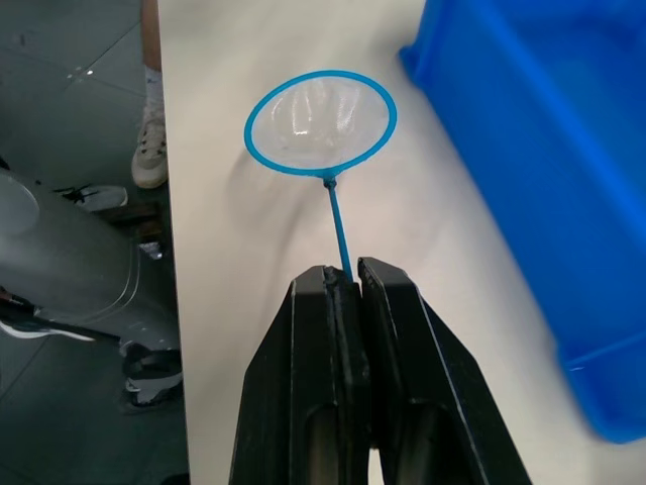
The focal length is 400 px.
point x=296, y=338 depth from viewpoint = 6 cm.
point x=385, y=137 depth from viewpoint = 19 cm.
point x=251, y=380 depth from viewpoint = 6 cm.
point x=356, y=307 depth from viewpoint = 7 cm.
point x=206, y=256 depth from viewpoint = 23 cm.
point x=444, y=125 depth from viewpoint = 28 cm.
